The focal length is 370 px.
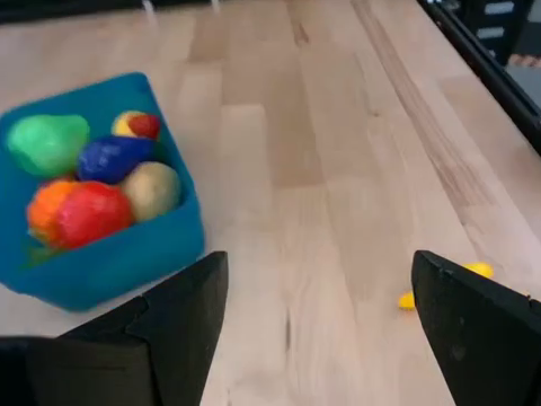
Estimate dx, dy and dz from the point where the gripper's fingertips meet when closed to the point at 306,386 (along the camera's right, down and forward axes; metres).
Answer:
(0.007, 0.083, 0.094)

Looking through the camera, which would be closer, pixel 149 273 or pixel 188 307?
pixel 188 307

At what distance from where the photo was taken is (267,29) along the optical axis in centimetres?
50.6

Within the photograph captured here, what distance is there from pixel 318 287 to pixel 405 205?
0.320 feet

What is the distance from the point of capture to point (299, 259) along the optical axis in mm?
258

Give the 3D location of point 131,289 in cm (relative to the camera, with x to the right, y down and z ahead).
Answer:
(-9.7, 6.0, 25.5)

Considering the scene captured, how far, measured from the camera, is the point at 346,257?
0.836 feet

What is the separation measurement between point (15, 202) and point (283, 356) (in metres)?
0.212

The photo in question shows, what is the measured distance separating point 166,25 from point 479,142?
462 millimetres

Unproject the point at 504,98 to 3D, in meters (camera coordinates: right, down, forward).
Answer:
(0.232, -0.103, 0.354)

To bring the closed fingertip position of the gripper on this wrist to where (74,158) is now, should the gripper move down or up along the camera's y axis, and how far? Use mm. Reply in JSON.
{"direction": "up", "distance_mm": 56}

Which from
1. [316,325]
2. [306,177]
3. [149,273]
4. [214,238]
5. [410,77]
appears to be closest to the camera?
[316,325]

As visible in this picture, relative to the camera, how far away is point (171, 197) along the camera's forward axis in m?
0.271

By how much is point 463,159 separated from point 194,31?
409 millimetres

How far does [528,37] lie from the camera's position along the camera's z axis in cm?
212.1

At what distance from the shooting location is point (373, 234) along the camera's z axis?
265 mm

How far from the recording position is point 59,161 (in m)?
0.285

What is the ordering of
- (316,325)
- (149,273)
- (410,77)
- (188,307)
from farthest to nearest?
(410,77) > (149,273) > (316,325) > (188,307)

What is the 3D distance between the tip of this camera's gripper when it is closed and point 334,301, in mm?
136

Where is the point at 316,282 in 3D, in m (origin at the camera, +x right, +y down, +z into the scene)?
(0.031, 0.054, 0.245)

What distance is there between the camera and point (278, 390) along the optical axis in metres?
0.203

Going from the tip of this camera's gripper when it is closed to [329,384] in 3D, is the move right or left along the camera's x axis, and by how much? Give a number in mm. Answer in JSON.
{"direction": "right", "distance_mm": 20}

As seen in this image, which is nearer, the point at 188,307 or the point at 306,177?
the point at 188,307

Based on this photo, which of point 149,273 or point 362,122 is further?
point 362,122

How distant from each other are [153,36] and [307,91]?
0.895ft

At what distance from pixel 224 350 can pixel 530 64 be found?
2.413 meters

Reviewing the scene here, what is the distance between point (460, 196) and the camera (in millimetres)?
280
